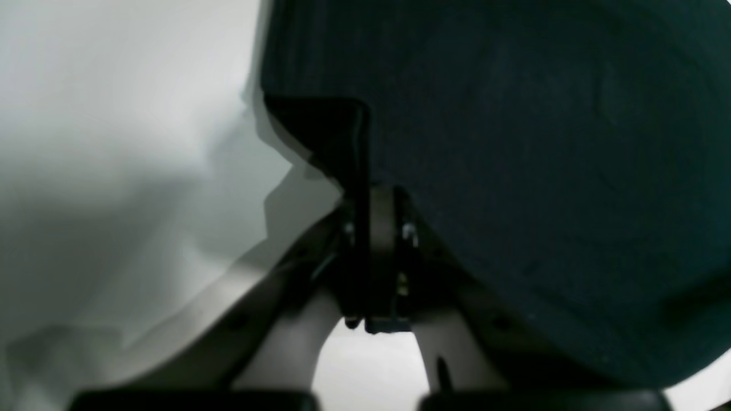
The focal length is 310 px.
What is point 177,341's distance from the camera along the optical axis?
140 millimetres

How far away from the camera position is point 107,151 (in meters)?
0.138

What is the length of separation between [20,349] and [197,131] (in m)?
0.117

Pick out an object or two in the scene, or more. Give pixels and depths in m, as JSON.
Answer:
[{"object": "T-shirt", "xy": [542, 142], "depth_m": 0.165}]

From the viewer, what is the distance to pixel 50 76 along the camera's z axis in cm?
13.4

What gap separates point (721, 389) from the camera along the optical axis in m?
0.210

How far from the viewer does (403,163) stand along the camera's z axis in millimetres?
151

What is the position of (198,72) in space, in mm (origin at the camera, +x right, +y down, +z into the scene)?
(-84, -66, 149)

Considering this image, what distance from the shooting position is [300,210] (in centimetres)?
15.7

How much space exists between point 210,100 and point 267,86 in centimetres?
2.8

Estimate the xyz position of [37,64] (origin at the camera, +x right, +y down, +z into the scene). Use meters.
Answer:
(-0.147, -0.063, 0.132)

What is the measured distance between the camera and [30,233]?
0.129 metres

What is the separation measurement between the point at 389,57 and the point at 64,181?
157mm

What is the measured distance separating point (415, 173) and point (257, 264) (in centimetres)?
8.9

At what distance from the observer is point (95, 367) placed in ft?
0.431
